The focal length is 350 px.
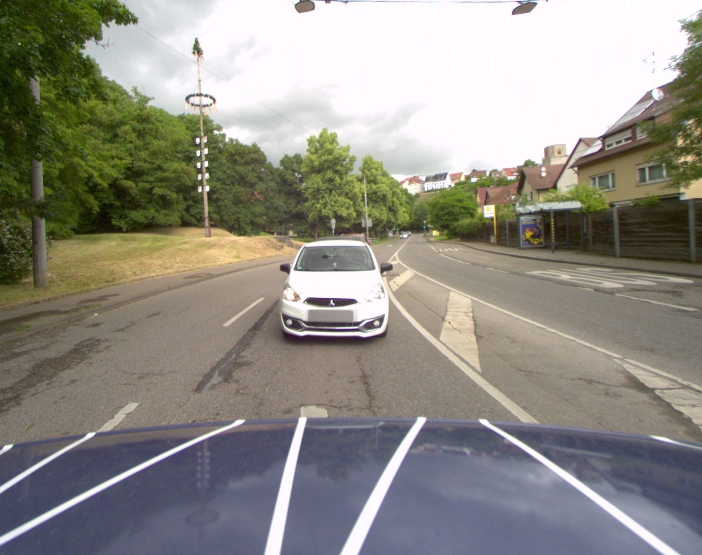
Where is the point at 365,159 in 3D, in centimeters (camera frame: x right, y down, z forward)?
(205, -2065, 6084)

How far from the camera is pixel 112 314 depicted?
7.56 metres

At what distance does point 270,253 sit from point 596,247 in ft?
63.7

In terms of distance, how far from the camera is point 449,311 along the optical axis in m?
8.01

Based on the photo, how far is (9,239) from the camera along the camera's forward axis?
9.51 meters

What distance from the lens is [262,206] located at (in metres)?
58.8

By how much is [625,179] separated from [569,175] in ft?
58.4

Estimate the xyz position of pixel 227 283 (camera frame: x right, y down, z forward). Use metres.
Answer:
(-4.72, 0.22, 12.81)

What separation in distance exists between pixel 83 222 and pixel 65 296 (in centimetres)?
3189

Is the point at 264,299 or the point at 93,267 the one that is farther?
the point at 93,267

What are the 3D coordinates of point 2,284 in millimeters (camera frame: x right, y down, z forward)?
(-10496, 269, 9319)

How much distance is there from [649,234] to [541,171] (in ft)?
141

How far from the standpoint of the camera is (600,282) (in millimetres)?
11606

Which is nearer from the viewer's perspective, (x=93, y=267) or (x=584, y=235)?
(x=93, y=267)

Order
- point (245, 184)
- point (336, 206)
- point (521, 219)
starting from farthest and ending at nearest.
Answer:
point (245, 184) > point (336, 206) > point (521, 219)

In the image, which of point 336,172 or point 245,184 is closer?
point 336,172

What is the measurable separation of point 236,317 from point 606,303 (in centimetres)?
835

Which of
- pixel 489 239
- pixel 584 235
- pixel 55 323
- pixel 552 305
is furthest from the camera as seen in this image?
pixel 489 239

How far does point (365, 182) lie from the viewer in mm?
52761

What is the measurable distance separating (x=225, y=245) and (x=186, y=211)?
22.9m

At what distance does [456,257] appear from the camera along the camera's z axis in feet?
77.3

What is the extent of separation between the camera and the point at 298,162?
6460cm

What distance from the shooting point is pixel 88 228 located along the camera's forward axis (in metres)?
34.4
